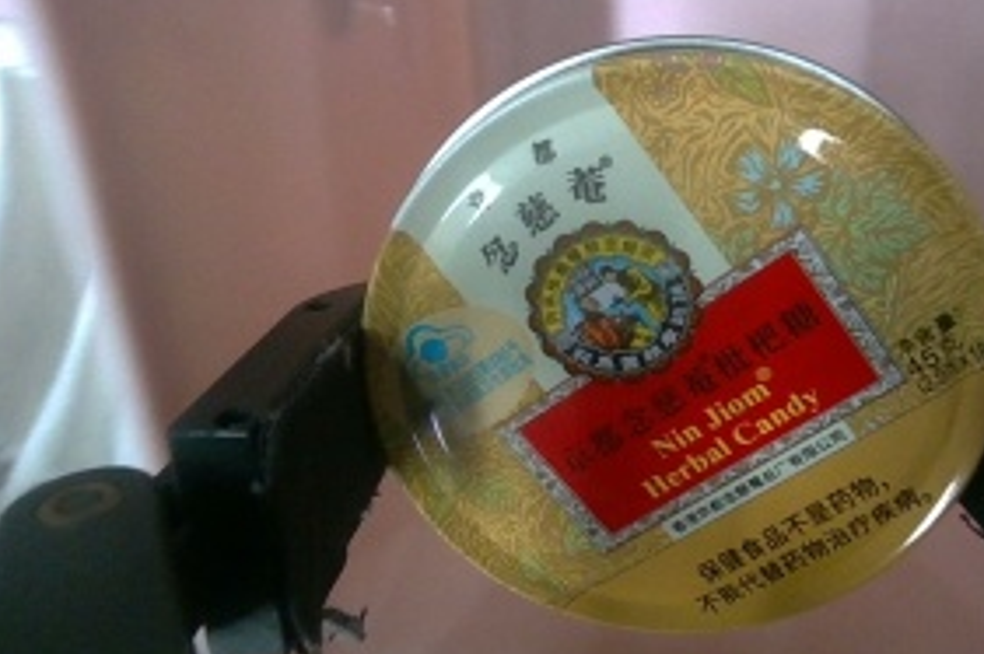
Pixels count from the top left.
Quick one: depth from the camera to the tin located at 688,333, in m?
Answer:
0.079 m.
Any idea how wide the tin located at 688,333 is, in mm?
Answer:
66 mm.
